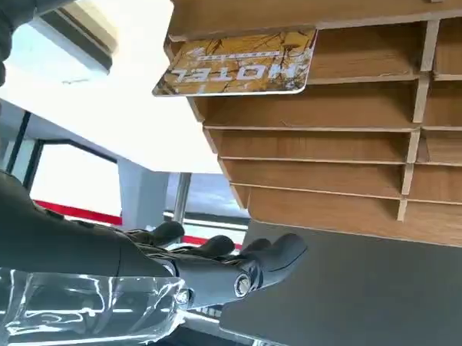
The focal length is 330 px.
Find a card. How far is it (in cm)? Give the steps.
Pixel: (240, 62)
Opposite edges: (169, 65), (310, 60)
Size in the image = √((310 - 169)² + (65 - 60)²) = 141 px
Physical size ≈ 5.3 cm
Distance from the camera = focal length · physical size / size in the image = 330 · 5.3 / 141 = 12.4 cm
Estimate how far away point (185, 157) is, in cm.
63.0
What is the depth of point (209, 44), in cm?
13.3
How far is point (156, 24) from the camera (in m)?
0.264
